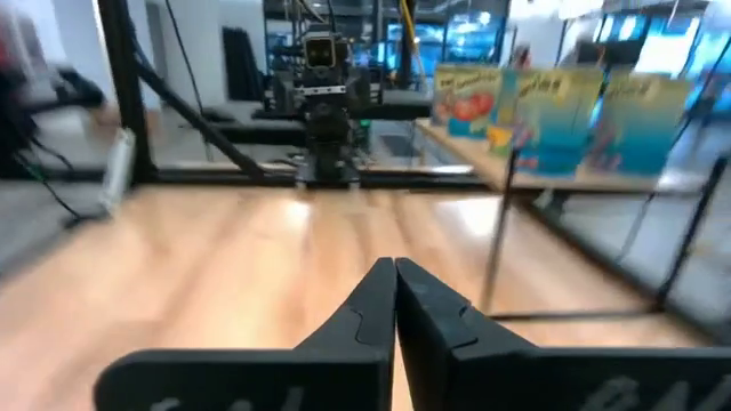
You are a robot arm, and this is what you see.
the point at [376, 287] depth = 0.084 metres
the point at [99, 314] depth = 0.359 metres
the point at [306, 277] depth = 0.438 metres
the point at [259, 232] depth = 0.548 metres
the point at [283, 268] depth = 0.455 metres
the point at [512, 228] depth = 0.598 metres
